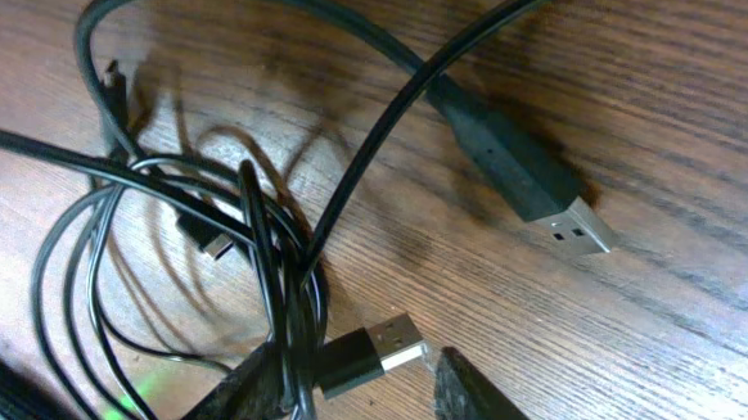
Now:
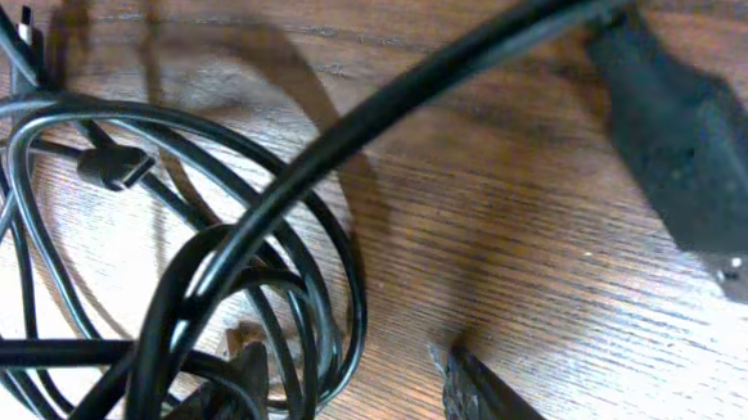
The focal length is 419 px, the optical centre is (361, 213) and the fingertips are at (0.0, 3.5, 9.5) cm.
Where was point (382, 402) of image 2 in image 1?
[378, 386]
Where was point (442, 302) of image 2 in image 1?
[434, 328]
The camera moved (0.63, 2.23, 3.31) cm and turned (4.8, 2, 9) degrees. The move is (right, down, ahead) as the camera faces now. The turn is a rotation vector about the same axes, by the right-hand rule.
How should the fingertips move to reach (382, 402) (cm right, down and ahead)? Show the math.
Match in image 1: (378, 386)
Lens distortion: small
Corrected for the turn = (378, 386) rotated by (-4.8, -2, -9) degrees = (394, 424)
Parallax in y = 424 − 402 = 22 px
Pixels from centre = 424 − 213 = 211 px
Depth = (focal length × move down − pixels from centre × move ahead) / parallax = (419 × 2.23 − 211 × 3.31) / 22 = (934.37 − 698.41) / 22 = 235.96 / 22 = 10.7 cm
Right of the camera = (x − centre x) × depth / focal length = (382 − 361) × 10.7 / 419 = 0.5 cm
Down from the camera = (y − centre y) × depth / focal length = (402 − 213) × 10.7 / 419 = 4.8 cm
Offset = (right, down, depth) − fingertips = (0.5, 4.8, 10.7) − (0.0, 3.5, 9.5) = (0.5, 1.3, 1.2) cm
Between the fingers? maybe
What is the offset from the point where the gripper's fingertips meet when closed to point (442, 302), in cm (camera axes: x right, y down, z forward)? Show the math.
Match in image 1: (434, 328)
Lens distortion: small
Corrected for the turn = (434, 328) rotated by (-4.8, -2, -9) degrees = (441, 354)
Parallax in y = 354 − 302 = 52 px
Pixels from centre = 354 − 213 = 141 px
Depth = (focal length × move down − pixels from centre × move ahead) / parallax = (419 × 2.23 − 141 × 3.31) / 52 = (934.37 − 466.71) / 52 = 467.66 / 52 = 9.0 cm
Right of the camera = (x − centre x) × depth / focal length = (442 − 361) × 9.0 / 419 = 1.7 cm
Down from the camera = (y − centre y) × depth / focal length = (302 − 213) × 9.0 / 419 = 1.9 cm
Offset = (right, down, depth) − fingertips = (1.7, 1.9, 9.0) − (0.0, 3.5, 9.5) = (1.7, -1.6, -0.5) cm
Between the fingers? maybe
